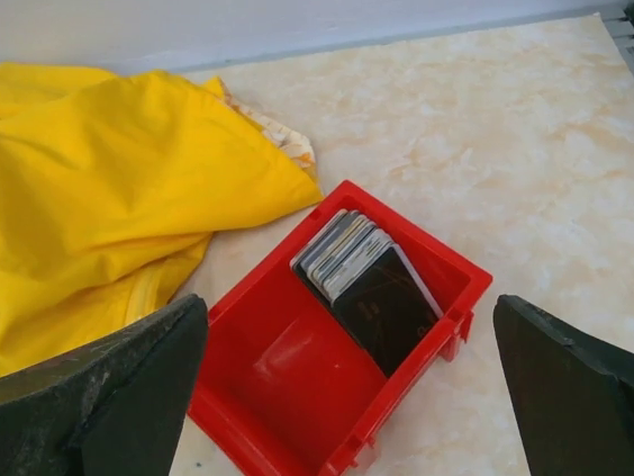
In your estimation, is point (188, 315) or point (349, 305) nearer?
point (188, 315)

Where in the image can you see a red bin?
(282,396)

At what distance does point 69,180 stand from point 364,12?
342 millimetres

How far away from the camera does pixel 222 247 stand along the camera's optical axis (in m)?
0.415

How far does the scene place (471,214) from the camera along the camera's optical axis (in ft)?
1.276

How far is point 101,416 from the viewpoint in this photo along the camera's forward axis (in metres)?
0.092

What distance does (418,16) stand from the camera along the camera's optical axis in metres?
0.523

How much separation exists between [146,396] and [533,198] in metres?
0.356

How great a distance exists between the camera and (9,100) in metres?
0.437

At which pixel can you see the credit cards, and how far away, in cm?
(365, 278), 29.6 cm

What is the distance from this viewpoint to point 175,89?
45.3 cm

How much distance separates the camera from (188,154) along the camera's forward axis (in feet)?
1.366

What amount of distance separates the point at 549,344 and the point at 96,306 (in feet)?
1.024

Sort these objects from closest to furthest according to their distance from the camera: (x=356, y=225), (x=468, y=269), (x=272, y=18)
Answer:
1. (x=468, y=269)
2. (x=356, y=225)
3. (x=272, y=18)

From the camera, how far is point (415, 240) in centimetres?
30.1

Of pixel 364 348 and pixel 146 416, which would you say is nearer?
pixel 146 416

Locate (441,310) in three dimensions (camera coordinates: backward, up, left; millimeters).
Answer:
(-325, -49, -85)

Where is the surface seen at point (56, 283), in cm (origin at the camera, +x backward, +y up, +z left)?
(-32.1, -2.8, 16.2)

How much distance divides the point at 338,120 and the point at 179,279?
0.208m
